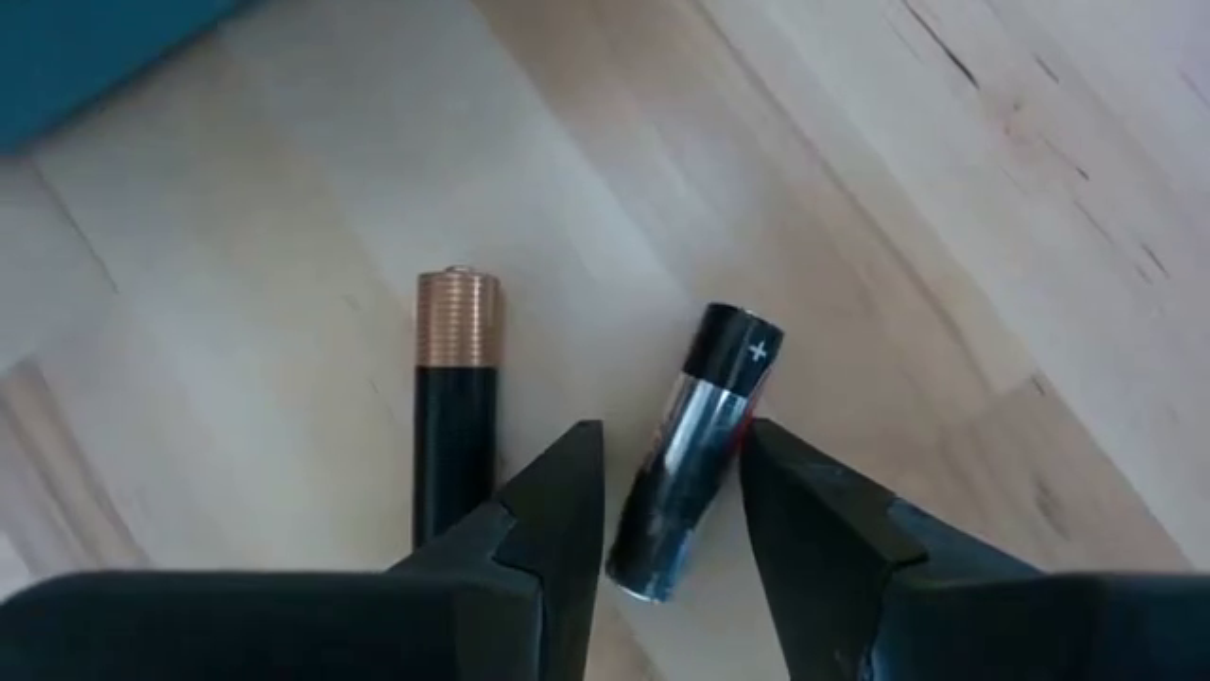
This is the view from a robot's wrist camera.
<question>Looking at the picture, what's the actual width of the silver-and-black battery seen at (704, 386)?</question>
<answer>0.013 metres.</answer>
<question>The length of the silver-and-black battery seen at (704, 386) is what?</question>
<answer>0.051 metres.</answer>
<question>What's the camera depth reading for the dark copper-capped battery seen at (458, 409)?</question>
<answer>0.101 metres.</answer>
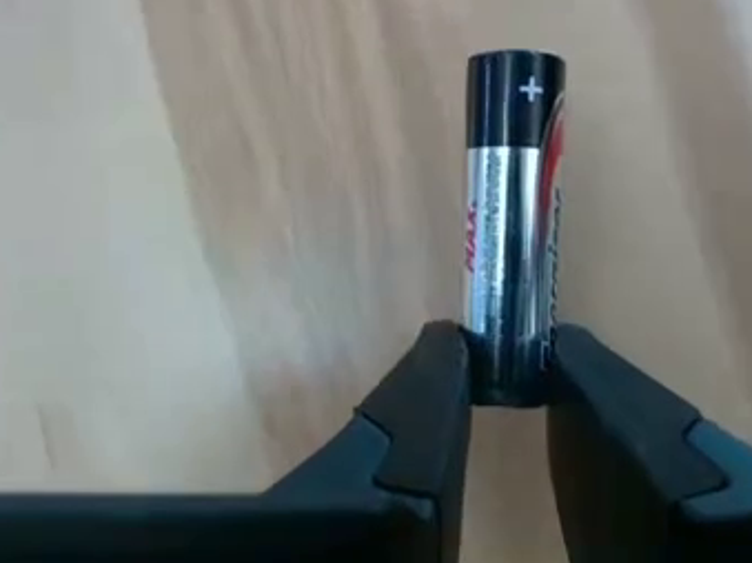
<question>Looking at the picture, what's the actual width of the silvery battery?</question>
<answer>0.012 metres.</answer>
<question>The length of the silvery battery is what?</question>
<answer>0.049 metres.</answer>
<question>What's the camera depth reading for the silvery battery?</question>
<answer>0.099 metres.</answer>
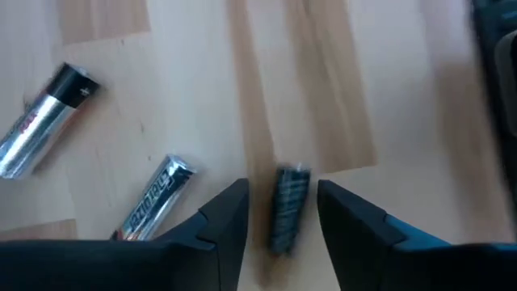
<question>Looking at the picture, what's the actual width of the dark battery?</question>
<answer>0.013 metres.</answer>
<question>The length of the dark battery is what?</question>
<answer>0.038 metres.</answer>
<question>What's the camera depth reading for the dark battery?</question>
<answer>0.108 metres.</answer>
